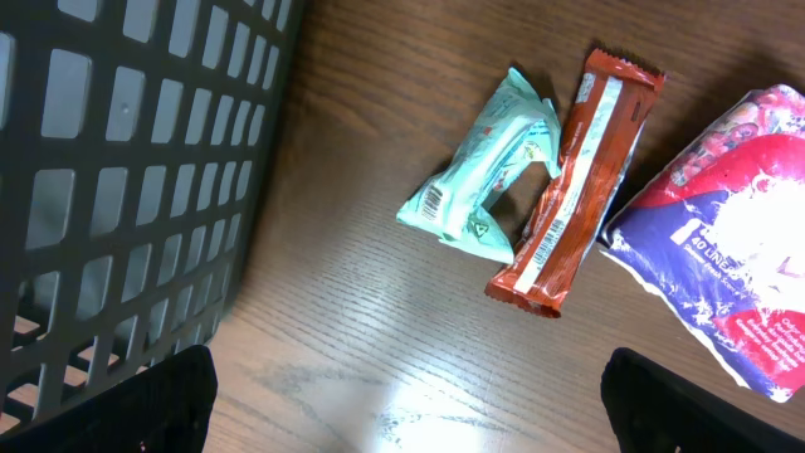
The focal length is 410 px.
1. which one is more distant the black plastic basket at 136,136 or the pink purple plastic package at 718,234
The pink purple plastic package
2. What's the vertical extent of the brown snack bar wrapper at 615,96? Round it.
Roughly 4cm
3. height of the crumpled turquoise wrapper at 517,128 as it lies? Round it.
Roughly 5cm
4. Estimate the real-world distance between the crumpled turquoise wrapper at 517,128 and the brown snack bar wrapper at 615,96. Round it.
Roughly 7cm
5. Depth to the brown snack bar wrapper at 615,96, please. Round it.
Roughly 25cm
